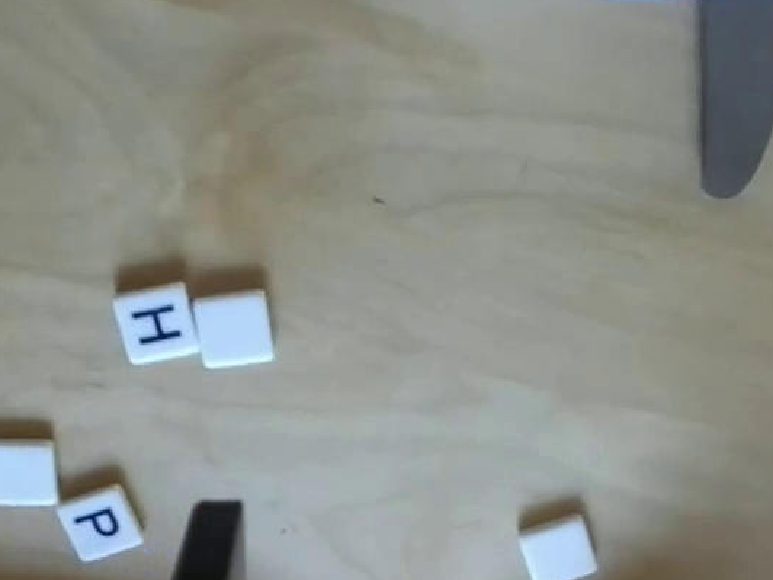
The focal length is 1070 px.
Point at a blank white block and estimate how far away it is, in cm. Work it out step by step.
Pixel: (230, 316)
Edges: (228, 293), (239, 365)
Apparent size = √((239 - 228)² + (365 - 293)²) = 73 px
Actual size ≈ 1.9 cm
Depth = focal length · actual size / apparent size = 1070 · 1.9 / 73 = 27.8 cm
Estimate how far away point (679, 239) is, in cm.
26.7
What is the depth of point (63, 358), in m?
0.28
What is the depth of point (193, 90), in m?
0.25
